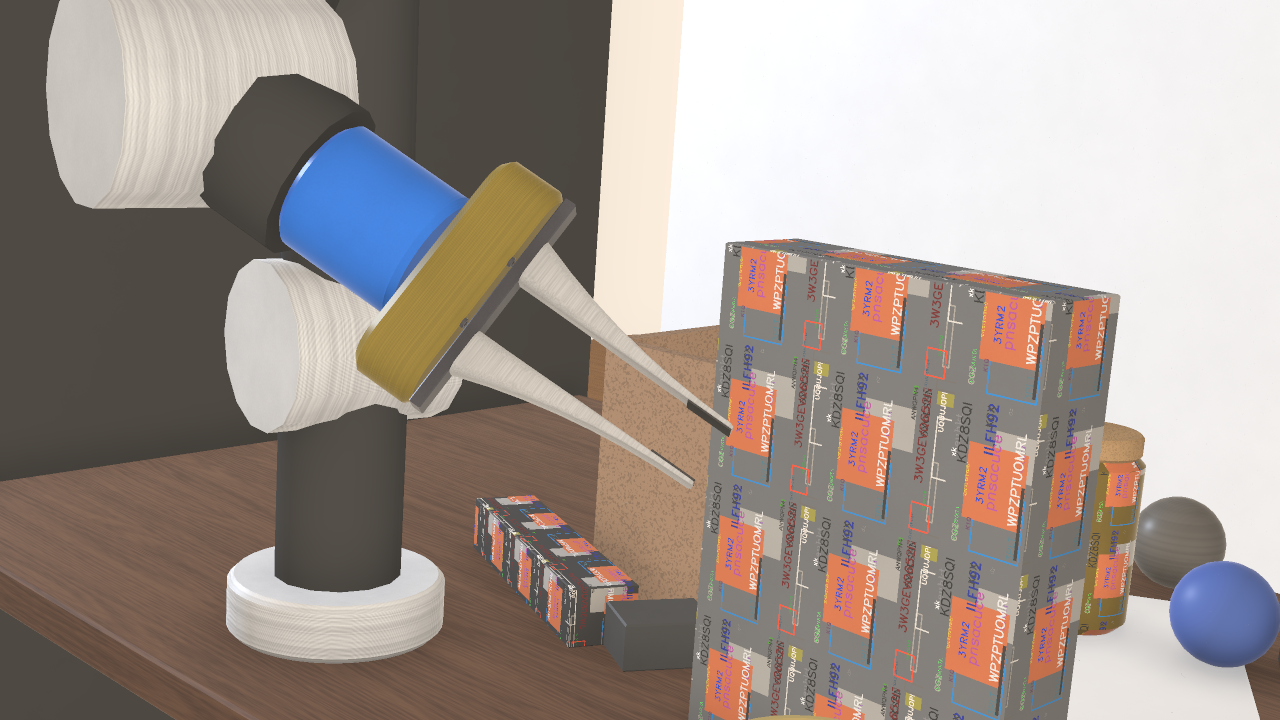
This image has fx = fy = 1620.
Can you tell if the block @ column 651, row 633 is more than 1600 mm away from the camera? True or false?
false
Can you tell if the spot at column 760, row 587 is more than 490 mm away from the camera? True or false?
true
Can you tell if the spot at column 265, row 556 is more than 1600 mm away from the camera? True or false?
false
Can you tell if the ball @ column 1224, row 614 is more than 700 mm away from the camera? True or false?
true
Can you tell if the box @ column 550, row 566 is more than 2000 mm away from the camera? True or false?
false
